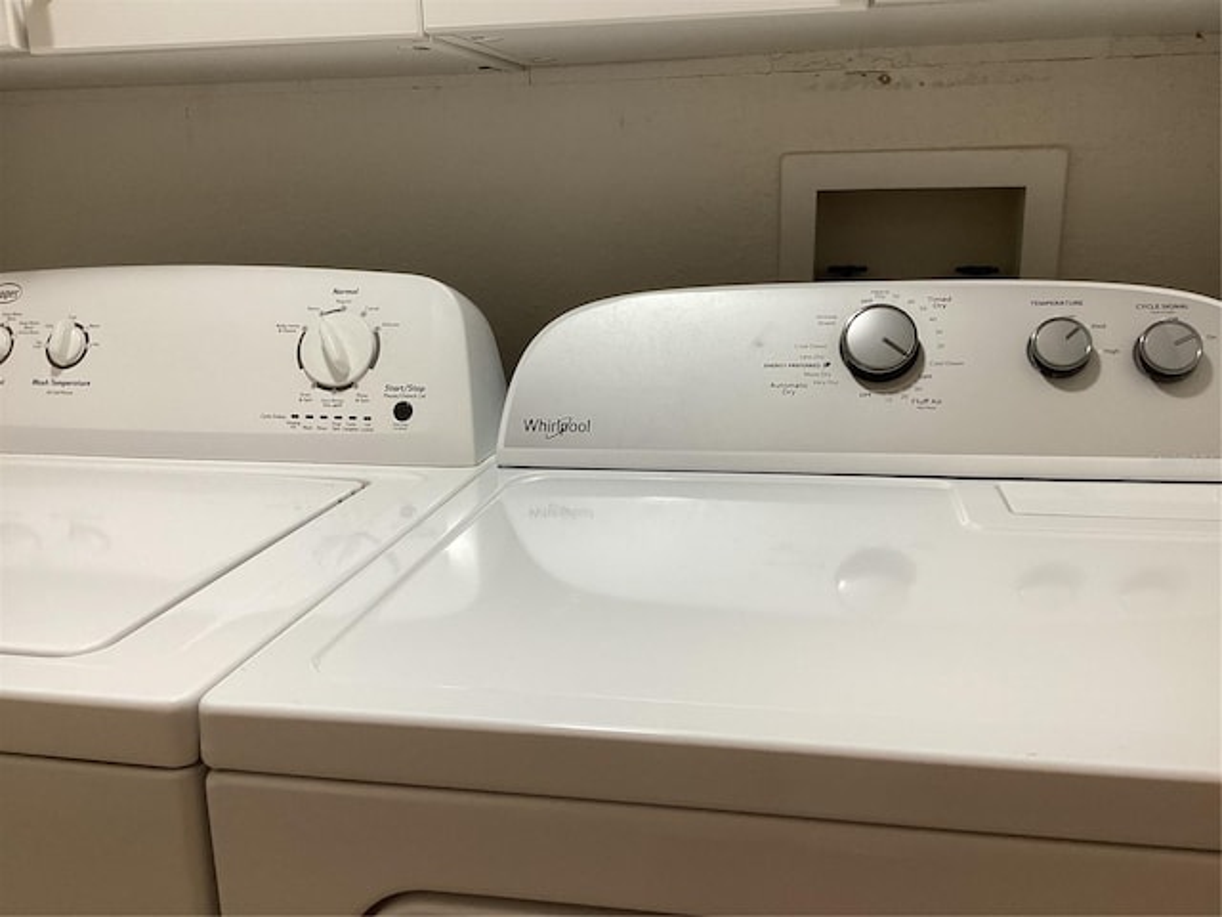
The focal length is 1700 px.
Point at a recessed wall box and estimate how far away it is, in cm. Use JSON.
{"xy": [921, 214], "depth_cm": 159.1}
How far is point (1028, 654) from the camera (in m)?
1.043
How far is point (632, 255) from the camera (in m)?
1.633
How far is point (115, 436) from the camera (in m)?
1.443
